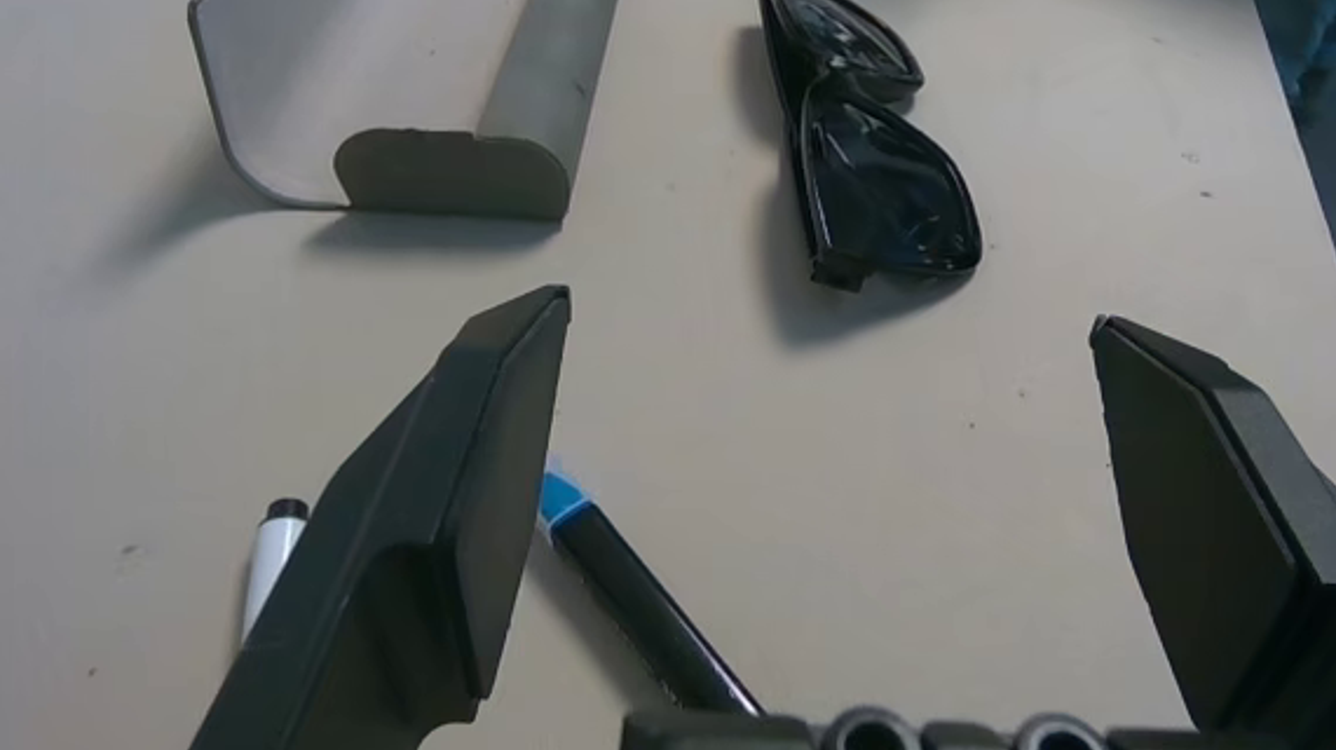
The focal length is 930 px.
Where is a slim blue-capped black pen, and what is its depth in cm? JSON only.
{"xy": [626, 580], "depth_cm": 17.5}
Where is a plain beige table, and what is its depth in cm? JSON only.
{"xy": [1006, 26], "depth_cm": 34.9}
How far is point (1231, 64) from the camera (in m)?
0.341
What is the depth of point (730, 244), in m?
0.254
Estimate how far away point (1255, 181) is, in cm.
29.1
